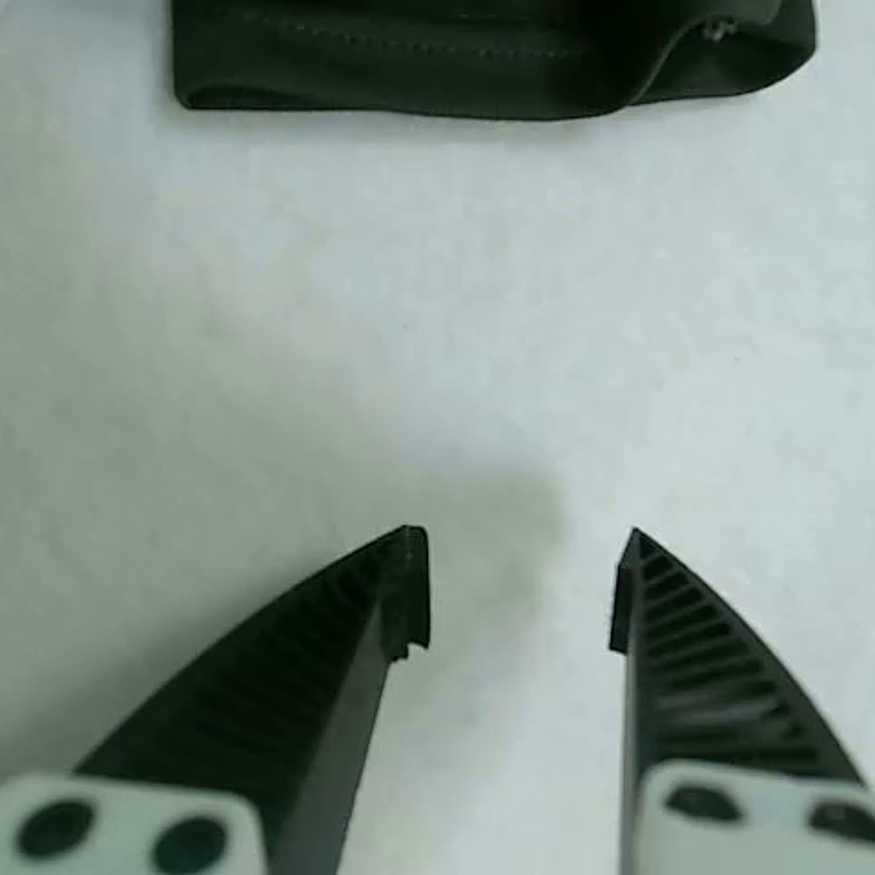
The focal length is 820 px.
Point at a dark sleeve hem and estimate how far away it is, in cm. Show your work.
Location: (494, 55)
Opposite edges: (172, 60), (808, 60)
Size in pixels = 808 - 172 = 636 px
Real size ≈ 10.7 cm
Distance from the camera = focal length × real size / size in pixels = 820 × 10.7 / 636 = 13.8 cm
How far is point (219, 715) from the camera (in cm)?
9.1
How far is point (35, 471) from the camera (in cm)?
12.6
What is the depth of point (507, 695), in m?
0.14
